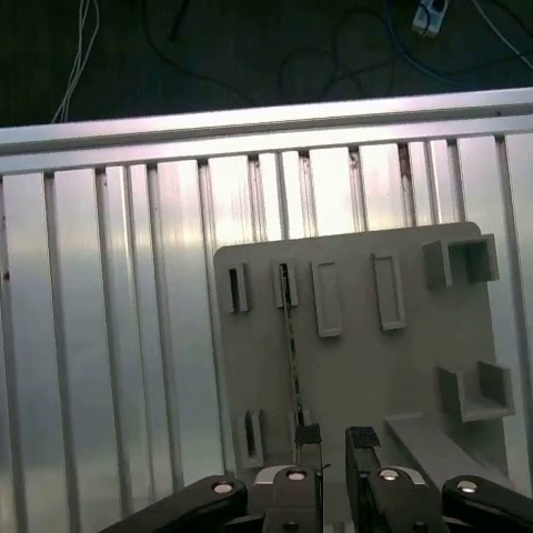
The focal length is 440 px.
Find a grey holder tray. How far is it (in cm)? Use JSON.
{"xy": [392, 332], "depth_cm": 33.4}
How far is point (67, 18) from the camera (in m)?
1.183
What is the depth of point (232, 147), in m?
0.344
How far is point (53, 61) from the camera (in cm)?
117.6
